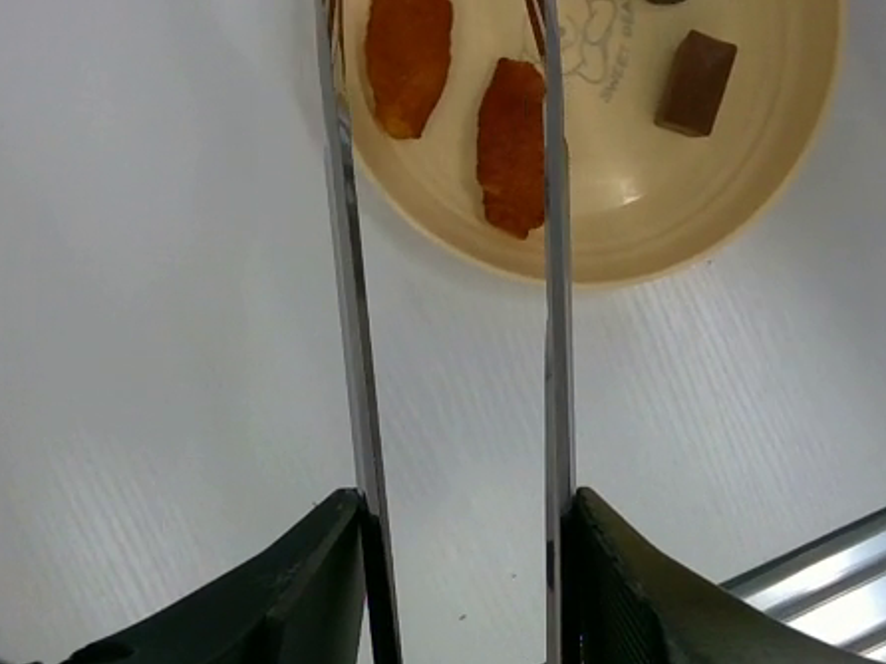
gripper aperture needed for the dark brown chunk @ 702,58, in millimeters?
Best guess: 22 mm.
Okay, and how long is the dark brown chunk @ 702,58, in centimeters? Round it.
close to 4 cm
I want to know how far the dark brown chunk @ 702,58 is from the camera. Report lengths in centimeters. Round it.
Roughly 29 cm from the viewpoint.
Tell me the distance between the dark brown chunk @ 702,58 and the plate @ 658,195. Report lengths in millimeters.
About 53 mm, straight-line.
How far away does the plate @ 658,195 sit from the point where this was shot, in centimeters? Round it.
It's roughly 31 cm from the lens.
